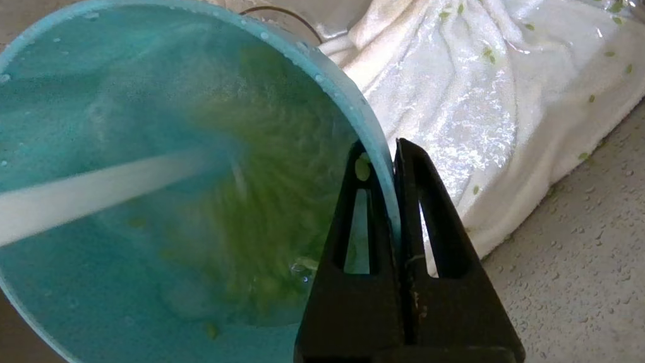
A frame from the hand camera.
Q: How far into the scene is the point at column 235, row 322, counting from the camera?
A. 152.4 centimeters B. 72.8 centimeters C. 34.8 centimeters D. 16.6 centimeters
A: D
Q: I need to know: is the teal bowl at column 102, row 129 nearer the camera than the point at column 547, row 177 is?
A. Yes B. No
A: A
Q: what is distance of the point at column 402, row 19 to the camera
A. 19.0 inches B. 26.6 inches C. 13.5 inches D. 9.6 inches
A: C
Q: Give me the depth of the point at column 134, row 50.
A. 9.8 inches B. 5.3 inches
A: B
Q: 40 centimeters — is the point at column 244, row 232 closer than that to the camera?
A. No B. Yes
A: B
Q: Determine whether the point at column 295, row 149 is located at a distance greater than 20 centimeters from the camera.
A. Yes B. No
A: B
